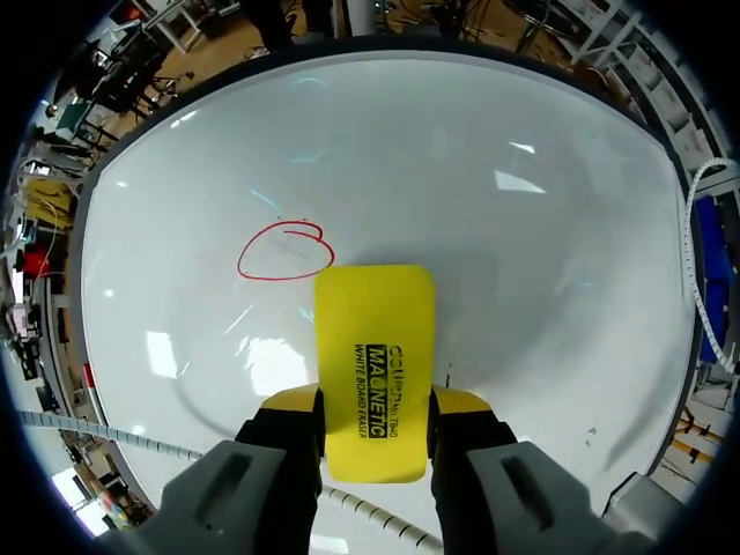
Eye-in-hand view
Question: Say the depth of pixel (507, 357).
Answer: 119 millimetres

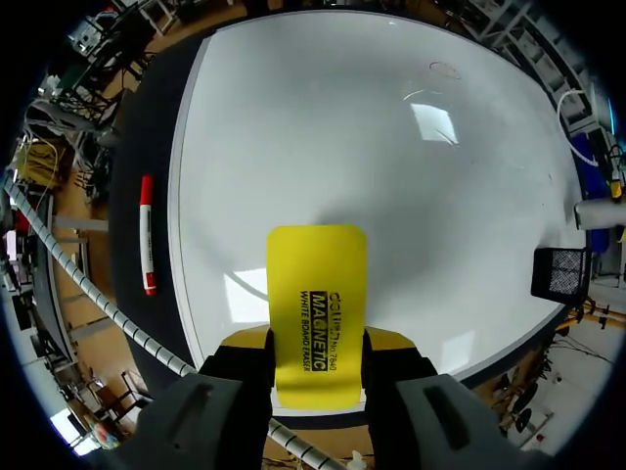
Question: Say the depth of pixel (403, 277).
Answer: 177 millimetres

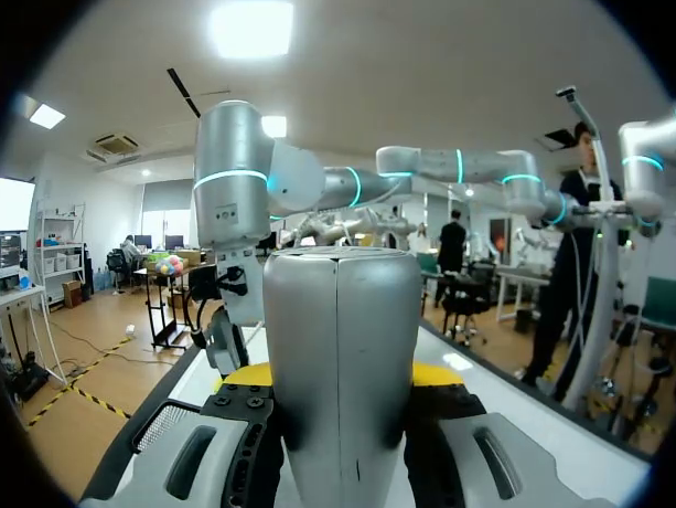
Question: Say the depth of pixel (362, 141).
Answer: 3392 millimetres

